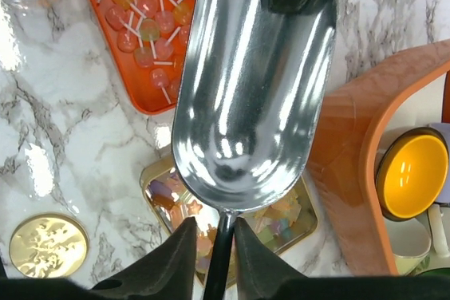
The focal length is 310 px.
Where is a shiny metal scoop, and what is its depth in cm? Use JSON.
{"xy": [260, 49], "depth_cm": 13.0}
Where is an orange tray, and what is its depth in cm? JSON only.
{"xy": [148, 99], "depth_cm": 36.4}
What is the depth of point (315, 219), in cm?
42.8
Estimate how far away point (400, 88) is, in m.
0.29
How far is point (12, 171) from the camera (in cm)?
34.2
